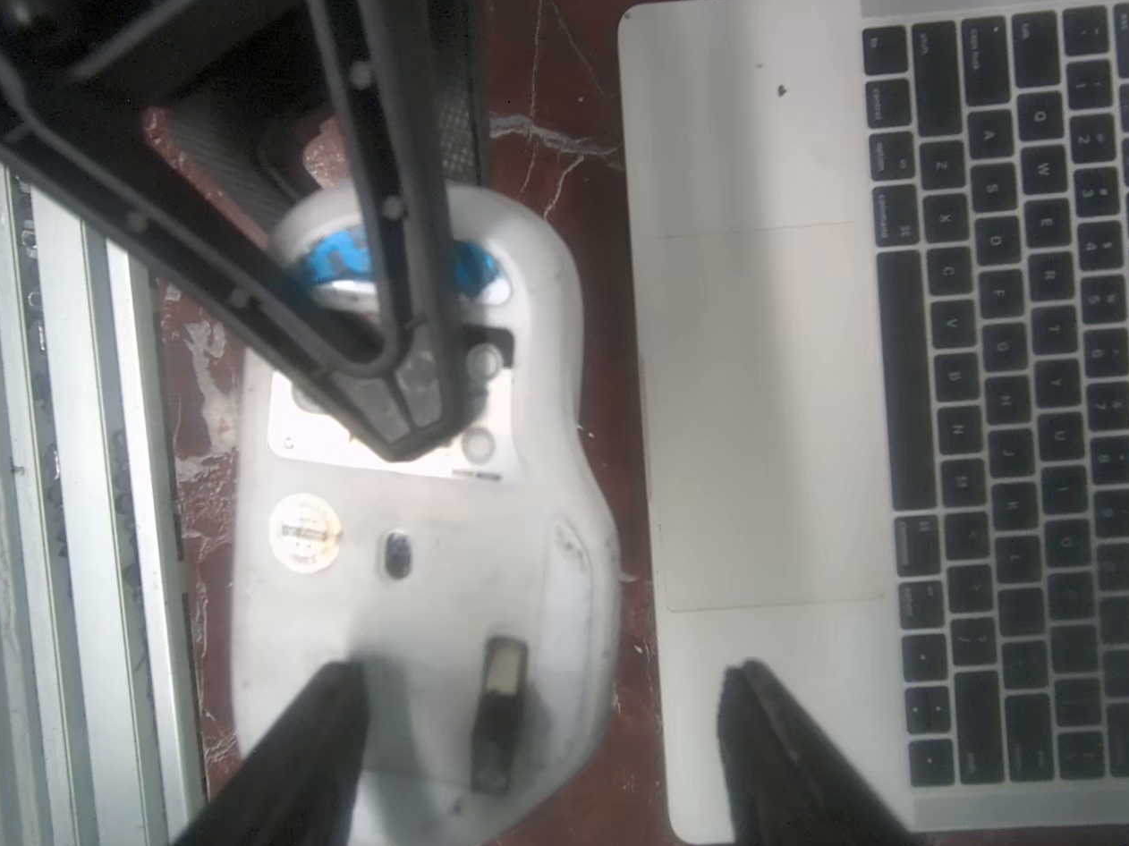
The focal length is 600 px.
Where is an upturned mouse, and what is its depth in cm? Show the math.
Position in the image: (420, 562)
Edge pixels: (234, 520), (615, 527)
Size in pixels = sqrt((615 - 234)**2 + (527 - 520)**2) = 381 px
Physical size ~ 6.2 cm
Distance from the camera = focal length * physical size / size in pixels = 600 * 6.2 / 381 = 9.8 cm
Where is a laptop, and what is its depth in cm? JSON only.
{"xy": [755, 416], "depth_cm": 23.5}
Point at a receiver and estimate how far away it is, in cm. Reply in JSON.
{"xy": [498, 702], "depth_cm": 9.1}
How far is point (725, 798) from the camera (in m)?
0.23
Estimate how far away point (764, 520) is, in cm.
23.5
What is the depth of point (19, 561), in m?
0.25
